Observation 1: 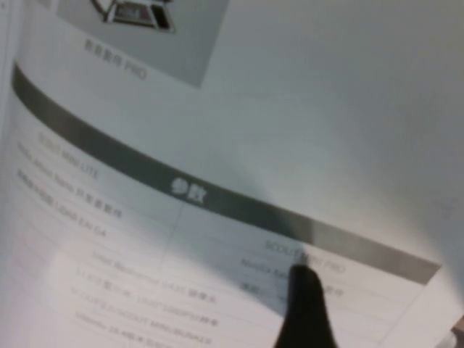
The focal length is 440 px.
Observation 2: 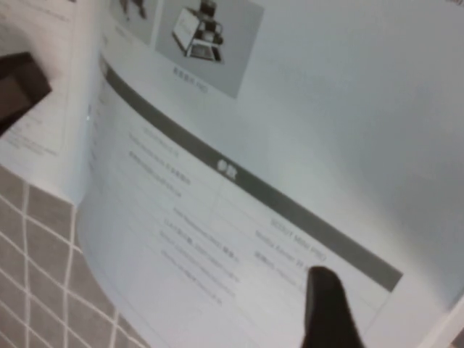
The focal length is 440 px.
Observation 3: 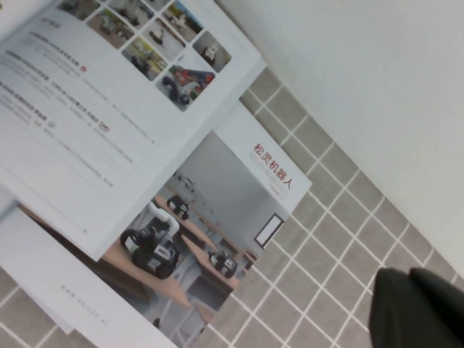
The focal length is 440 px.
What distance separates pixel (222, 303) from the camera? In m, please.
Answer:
Approximately 0.465 m.
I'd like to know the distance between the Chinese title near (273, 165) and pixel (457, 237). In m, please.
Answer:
0.247 m or so.
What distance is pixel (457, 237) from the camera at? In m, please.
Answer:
Estimated at 0.547 m.
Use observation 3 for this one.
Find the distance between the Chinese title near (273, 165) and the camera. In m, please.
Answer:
It's about 0.522 m away.
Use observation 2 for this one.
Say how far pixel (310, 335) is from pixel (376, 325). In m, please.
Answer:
0.092 m
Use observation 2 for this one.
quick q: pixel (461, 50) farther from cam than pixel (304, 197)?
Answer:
nope
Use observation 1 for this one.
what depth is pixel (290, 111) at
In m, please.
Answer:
The depth is 0.106 m.
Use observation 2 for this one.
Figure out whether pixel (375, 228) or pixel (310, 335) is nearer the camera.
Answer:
Pixel (310, 335) is nearer the lens.
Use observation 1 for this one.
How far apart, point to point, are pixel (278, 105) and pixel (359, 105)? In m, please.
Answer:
Best guess: 0.019 m.
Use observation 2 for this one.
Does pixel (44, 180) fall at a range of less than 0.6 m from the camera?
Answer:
yep
